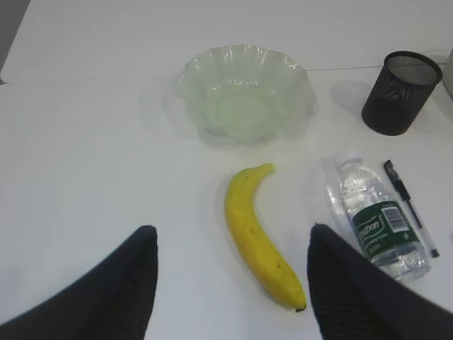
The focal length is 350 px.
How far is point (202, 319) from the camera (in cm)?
37.9
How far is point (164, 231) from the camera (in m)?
0.439
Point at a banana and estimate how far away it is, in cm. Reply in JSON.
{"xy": [259, 237], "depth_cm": 40.1}
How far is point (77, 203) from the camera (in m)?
0.457
